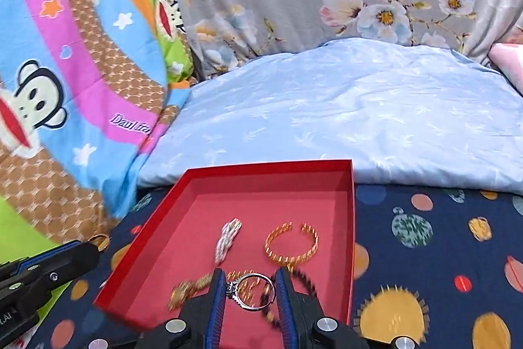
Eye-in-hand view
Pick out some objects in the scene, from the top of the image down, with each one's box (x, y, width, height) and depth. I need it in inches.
gold bangle: [264, 223, 54, 48], 10.3 in
dark bead bracelet: [260, 268, 57, 61], 8.8 in
gold bangle: [167, 271, 94, 40], 10.0 in

